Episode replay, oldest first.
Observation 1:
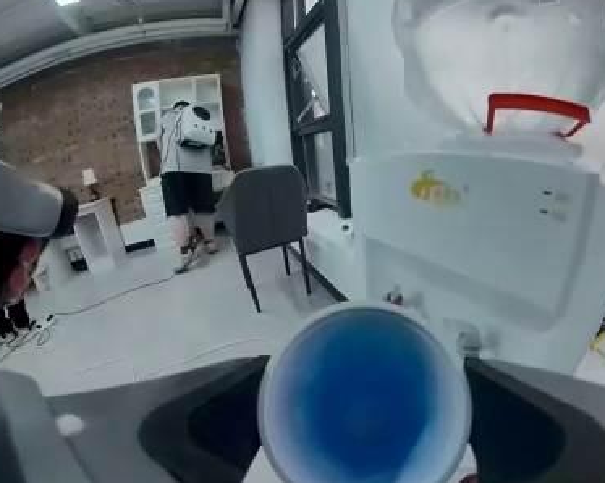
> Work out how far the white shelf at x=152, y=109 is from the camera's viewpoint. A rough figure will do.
245 centimetres
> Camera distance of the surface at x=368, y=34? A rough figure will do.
106 centimetres
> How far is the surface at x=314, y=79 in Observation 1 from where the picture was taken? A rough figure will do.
179 centimetres
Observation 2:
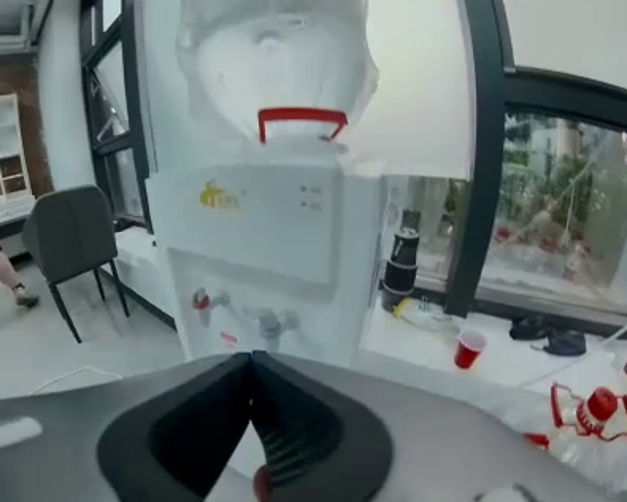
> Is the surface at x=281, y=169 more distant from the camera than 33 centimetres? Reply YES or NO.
NO
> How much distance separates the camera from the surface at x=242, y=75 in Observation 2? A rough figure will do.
22 centimetres
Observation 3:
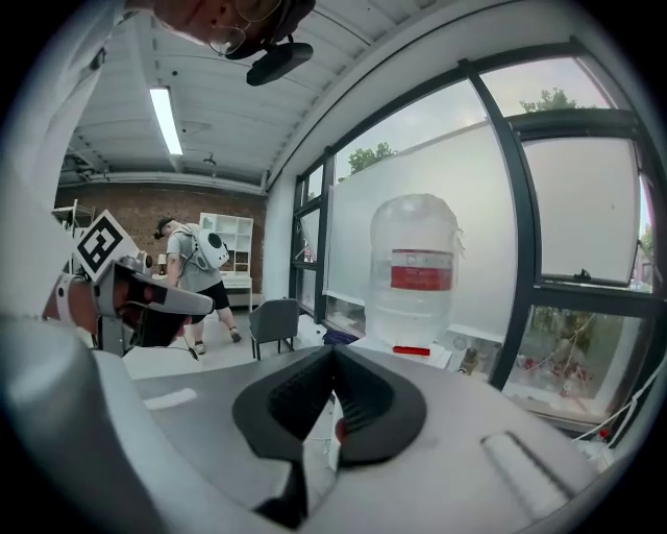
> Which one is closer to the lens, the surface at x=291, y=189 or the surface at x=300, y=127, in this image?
the surface at x=300, y=127
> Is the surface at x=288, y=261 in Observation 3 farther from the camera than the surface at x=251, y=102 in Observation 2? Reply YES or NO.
YES
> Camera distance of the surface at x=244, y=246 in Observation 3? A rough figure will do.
284 centimetres
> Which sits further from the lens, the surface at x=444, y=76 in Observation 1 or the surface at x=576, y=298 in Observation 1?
the surface at x=444, y=76 in Observation 1
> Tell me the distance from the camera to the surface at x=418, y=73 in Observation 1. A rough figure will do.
22 centimetres
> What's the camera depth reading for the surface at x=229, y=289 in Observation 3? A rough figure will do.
270 centimetres
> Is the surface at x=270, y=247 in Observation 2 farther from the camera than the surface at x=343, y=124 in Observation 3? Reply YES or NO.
NO
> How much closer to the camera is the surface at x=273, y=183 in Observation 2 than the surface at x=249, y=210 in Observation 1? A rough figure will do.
95 centimetres
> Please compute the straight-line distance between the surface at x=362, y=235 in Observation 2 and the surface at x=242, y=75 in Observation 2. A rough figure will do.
21 centimetres
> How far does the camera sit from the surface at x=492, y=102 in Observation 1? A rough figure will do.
15 centimetres
